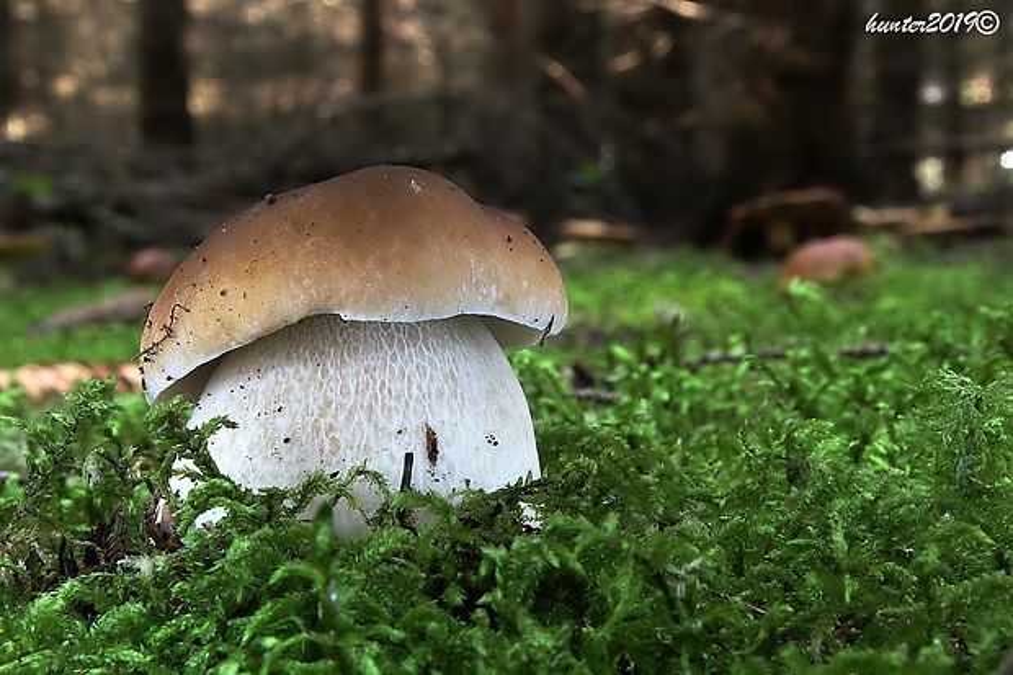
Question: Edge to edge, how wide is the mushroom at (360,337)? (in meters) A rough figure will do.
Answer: Maybe 0.10 meters.

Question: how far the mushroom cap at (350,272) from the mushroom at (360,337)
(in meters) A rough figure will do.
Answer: My estimate is 0.03 meters.

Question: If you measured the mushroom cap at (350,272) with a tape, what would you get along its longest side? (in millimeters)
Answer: 92 millimeters.

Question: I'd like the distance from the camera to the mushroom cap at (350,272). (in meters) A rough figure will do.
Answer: That's 0.26 meters.

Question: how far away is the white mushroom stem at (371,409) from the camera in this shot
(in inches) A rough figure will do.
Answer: Maybe 11 inches.

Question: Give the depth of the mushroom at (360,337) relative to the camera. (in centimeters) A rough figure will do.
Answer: 29 centimeters or so.

